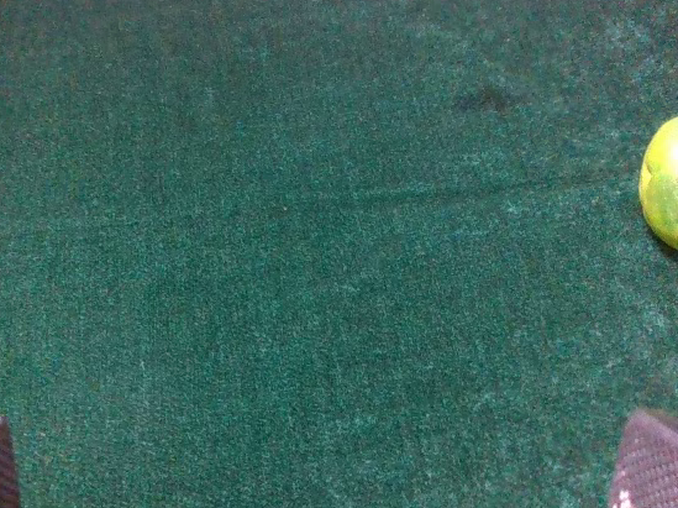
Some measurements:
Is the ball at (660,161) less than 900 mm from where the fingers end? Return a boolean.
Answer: True
